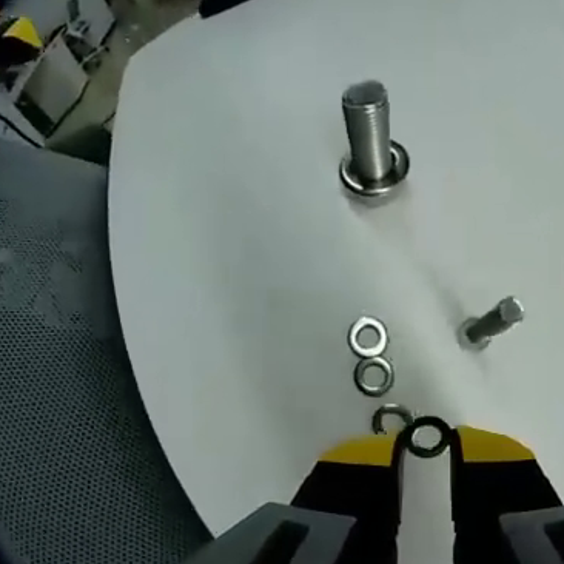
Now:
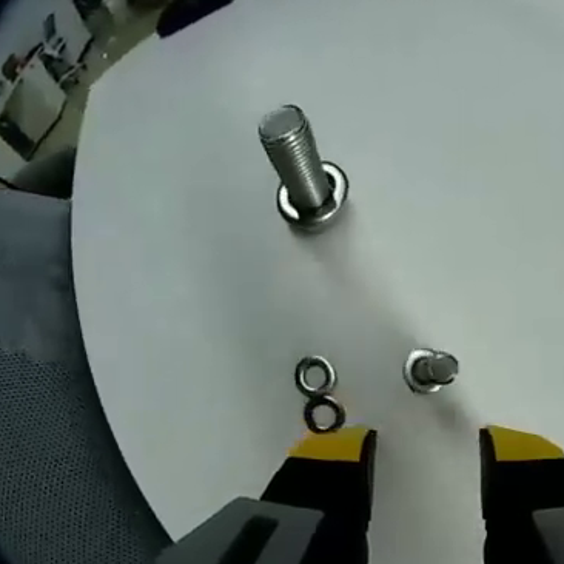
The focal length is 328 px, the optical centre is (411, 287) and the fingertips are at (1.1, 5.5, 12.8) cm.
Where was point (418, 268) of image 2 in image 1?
[468, 243]
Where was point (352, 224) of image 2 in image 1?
[409, 200]
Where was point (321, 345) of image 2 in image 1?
[374, 309]
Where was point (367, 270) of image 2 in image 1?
[422, 243]
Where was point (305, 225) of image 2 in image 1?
[365, 196]
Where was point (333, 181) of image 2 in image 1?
[394, 158]
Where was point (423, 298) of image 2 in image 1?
[472, 269]
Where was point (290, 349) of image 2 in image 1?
[343, 311]
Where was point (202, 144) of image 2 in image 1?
[255, 118]
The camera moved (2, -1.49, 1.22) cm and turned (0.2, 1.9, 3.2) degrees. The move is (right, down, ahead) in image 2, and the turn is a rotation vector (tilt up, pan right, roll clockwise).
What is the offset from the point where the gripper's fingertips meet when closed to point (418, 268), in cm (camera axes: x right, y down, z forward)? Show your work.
In image 1: (468, 243)
Lens distortion: small
Without the rotation = (468, 243) rotated by (-0.2, -1.9, -3.2) degrees = (454, 242)
Disparity in x = 454 − 418 = 36 px
Pixels from centre = 454 − 411 = 43 px
Depth = (focal length × move right − pixels from centre × move ahead) / disparity = (328 × 2 − 43 × 1.22) / 36 = (656 − 52.46) / 36 = 603.54 / 36 = 16.8 cm
Right of the camera = (x − centre x) × depth / focal length = (418 − 411) × 16.8 / 328 = 0.4 cm
Down from the camera = (y − centre y) × depth / focal length = (268 − 287) × 16.8 / 328 = -1.0 cm
From the fingertips = (right, down, depth) − fingertips = (0.4, -1.0, 16.8) − (1.1, 5.5, 12.8) = (-0.7, -6.5, 4.0) cm
Is that point where the fingertips would close? no
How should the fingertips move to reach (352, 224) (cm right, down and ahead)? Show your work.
In image 1: (409, 200)
Lens distortion: small
Without the rotation = (409, 200) rotated by (-0.2, -1.9, -3.2) degrees = (393, 202)
Disparity in x = 393 − 352 = 41 px
Pixels from centre = 393 − 411 = -18 px
Depth = (focal length × move right − pixels from centre × move ahead) / disparity = (328 × 2 − (-18) × 1.22) / 41 = (656 − (-21.96)) / 41 = 677.96 / 41 = 16.5 cm
Right of the camera = (x − centre x) × depth / focal length = (352 − 411) × 16.5 / 328 = -3.0 cm
Down from the camera = (y − centre y) × depth / focal length = (224 − 287) × 16.5 / 328 = -3.2 cm
From the fingertips = (right, down, depth) − fingertips = (-3.0, -3.2, 16.5) − (1.1, 5.5, 12.8) = (-4.1, -8.7, 3.7) cm
Is that point where the fingertips would close? no
